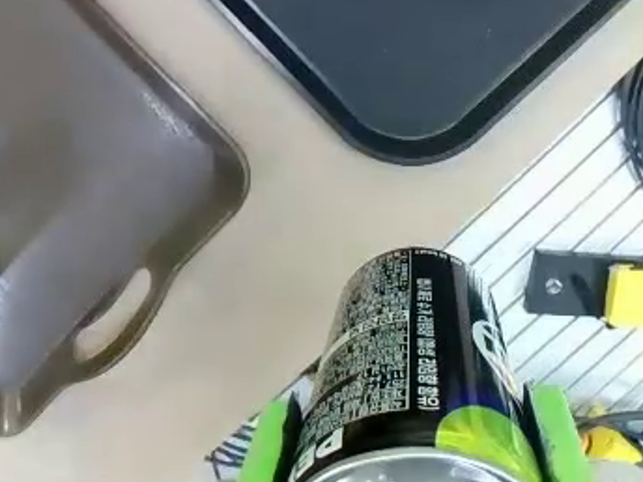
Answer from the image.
Operator: how much farther is the spot at pixel (111, 421) compared to the spot at pixel (27, 90)
Measure in cm. Number only.
Robot: 9.1
Operator: What's the z-distance of the spot at pixel (576, 36) from the camera, in cm? Number only.
Robot: 35.4
Operator: Checking: how far is the spot at pixel (262, 14) from my camera right now, in cm? Number only.
Robot: 34.4
Operator: 20 cm: is the spot at pixel (561, 146) farther than that from the camera?
Robot: Yes
Operator: Depth to the spot at pixel (485, 331), please. Measure in cm. Number only.
Robot: 14.6
Operator: What is the distance between the camera and the spot at pixel (625, 71), in cm? Number only.
Robot: 36.1
